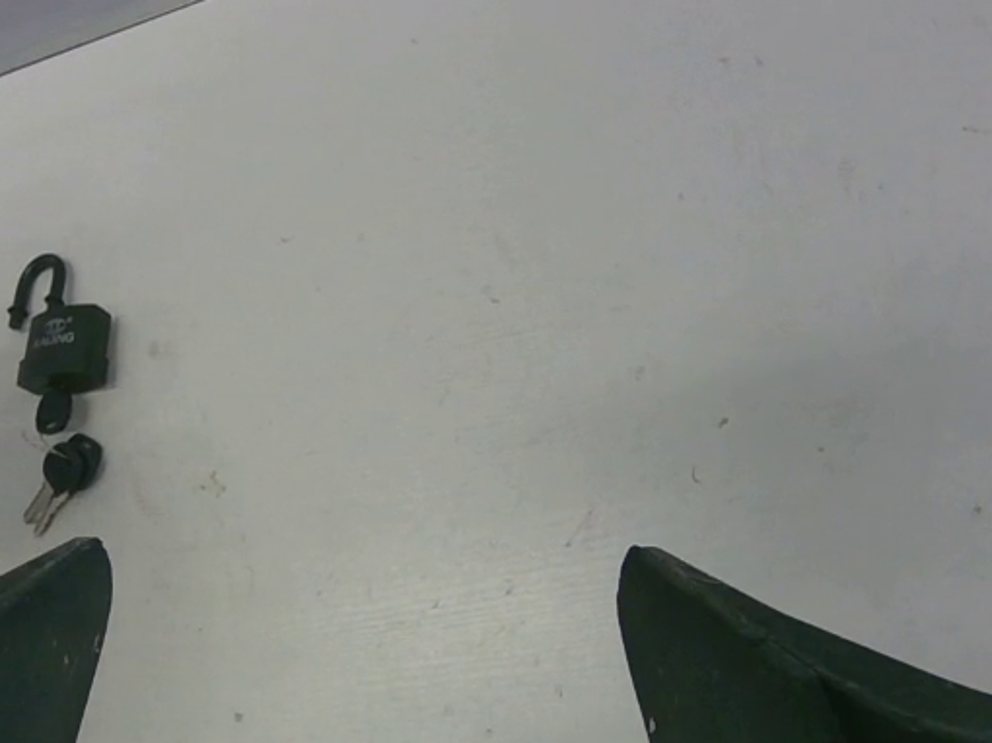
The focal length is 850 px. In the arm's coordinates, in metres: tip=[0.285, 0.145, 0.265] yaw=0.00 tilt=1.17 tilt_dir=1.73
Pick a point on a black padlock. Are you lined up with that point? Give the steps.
Black padlock: pixel (67, 349)
Where the gripper would land if lowered vertically: (569, 639)
Offset right in the picture ≈ -0.283 m
Offset up in the picture ≈ 0.174 m
Picture right, in the arm's axes = (cos(yaw), sin(yaw)) = (cos(0.00), sin(0.00)) = (1.000, 0.000)
Picture up, in the arm's axes = (-sin(yaw), cos(yaw)) = (0.000, 1.000)
Move = offset right × picture right + offset up × picture up = -0.283 × (1.000, 0.000) + 0.174 × (0.000, 1.000) = (-0.283, 0.174) m
Goal = tip + move = (0.285, 0.145) + (-0.283, 0.174) = (0.002, 0.319) m
Distance to move = √((-0.283)² + 0.174²) = 0.332 m
Lined up (within 0.02 m)? 0.332 ≥ 0.02, so no
